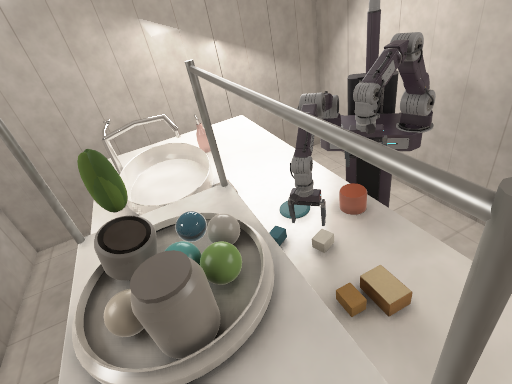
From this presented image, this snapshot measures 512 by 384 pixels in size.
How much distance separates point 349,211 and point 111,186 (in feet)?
3.254

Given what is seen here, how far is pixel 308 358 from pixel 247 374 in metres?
0.104

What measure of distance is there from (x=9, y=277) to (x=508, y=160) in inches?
150.71

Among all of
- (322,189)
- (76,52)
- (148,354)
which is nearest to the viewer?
(148,354)

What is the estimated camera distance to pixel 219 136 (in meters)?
2.365

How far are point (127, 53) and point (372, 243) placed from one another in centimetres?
251.2

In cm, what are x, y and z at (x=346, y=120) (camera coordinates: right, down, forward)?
(45.4, -35.8, 144.3)

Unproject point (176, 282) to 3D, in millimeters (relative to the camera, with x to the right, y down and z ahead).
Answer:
(-123, 140, 445)

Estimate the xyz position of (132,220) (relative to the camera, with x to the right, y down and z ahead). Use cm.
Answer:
(-29.4, 6.8, 68.4)

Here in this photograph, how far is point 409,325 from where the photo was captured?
853 mm

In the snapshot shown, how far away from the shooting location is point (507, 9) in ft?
5.207

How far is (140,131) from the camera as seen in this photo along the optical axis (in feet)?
9.279

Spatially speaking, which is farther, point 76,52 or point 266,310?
point 76,52

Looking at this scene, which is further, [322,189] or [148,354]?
[322,189]

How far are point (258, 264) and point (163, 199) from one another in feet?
3.789

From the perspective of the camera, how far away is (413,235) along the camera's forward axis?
1133 millimetres

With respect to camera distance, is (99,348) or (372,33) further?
(372,33)

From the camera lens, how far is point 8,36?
7.044ft

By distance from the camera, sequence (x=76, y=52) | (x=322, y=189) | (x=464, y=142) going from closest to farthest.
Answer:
(x=322, y=189), (x=464, y=142), (x=76, y=52)

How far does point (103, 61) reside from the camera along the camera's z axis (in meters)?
2.453

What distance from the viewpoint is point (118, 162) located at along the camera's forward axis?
1.857m

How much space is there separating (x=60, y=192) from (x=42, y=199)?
0.165 meters

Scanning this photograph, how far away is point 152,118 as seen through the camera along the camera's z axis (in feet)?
5.860
